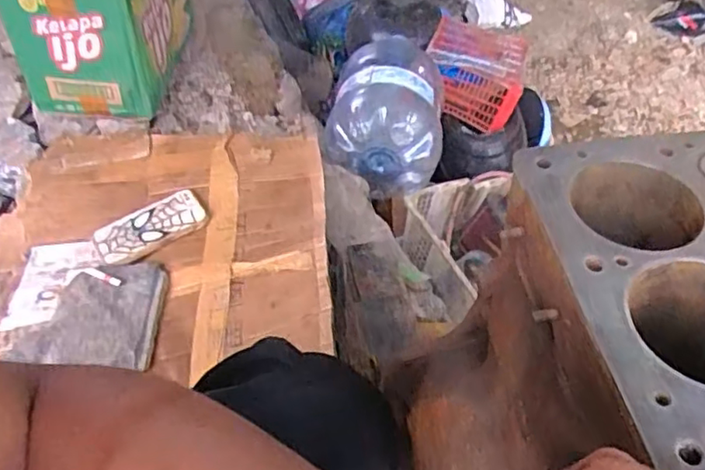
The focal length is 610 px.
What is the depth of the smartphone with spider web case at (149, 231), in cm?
92.4
